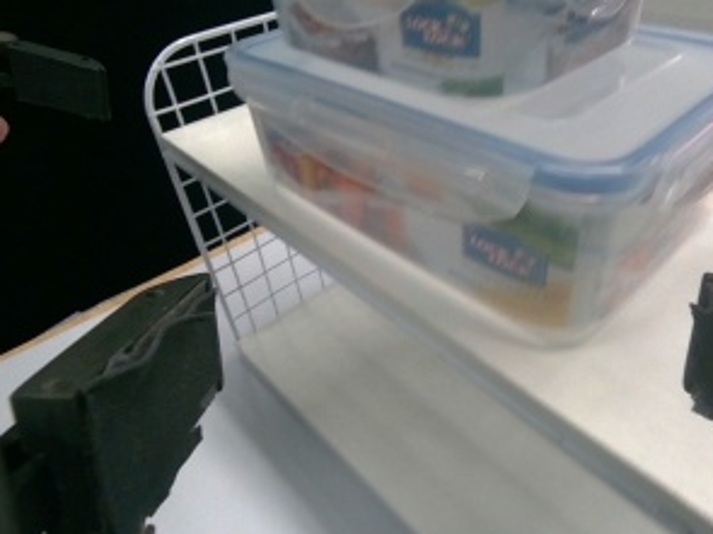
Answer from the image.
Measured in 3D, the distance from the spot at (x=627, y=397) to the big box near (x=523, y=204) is 7 cm.
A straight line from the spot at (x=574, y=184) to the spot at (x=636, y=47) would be 10 cm long.
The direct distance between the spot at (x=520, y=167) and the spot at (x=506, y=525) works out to 25 cm.
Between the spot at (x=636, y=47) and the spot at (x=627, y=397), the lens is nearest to the spot at (x=627, y=397).
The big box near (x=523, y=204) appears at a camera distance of 13 cm.
